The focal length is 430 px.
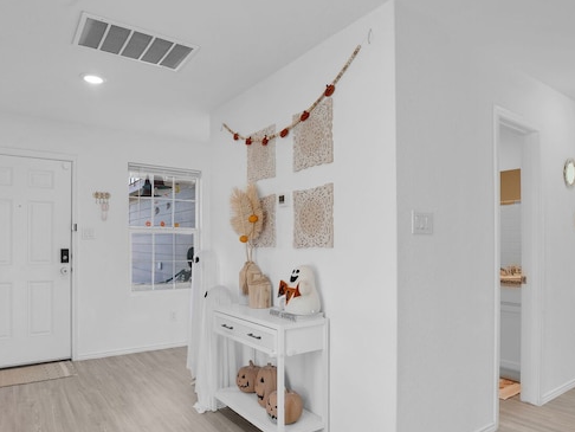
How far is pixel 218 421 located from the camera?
8.93ft

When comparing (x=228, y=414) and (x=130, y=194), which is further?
(x=130, y=194)

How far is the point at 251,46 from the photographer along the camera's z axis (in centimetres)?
268

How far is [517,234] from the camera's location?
163 inches

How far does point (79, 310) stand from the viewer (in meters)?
4.17

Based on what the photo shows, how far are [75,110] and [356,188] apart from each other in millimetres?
2855

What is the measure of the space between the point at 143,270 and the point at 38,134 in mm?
1669

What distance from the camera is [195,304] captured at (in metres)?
3.43

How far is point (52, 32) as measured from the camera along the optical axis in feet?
8.12

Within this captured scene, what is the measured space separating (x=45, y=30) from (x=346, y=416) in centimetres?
270

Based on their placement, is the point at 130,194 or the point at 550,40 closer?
the point at 550,40

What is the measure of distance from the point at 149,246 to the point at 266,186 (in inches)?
87.0

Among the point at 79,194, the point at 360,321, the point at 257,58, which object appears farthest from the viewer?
the point at 79,194

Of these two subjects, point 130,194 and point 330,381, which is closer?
point 330,381

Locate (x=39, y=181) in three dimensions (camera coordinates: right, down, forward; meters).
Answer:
(-2.35, -0.32, 4.09)

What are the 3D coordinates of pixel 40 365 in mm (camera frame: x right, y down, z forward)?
(-2330, 1409, 3967)

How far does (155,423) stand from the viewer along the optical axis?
8.81ft

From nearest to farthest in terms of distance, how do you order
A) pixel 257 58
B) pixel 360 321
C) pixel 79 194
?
1. pixel 360 321
2. pixel 257 58
3. pixel 79 194

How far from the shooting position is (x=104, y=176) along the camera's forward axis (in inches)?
174

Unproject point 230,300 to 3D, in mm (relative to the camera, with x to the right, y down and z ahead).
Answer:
(-414, 607, 3087)

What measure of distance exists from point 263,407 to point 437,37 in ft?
7.66

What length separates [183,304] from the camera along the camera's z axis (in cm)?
480

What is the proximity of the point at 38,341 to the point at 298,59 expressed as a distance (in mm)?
3462
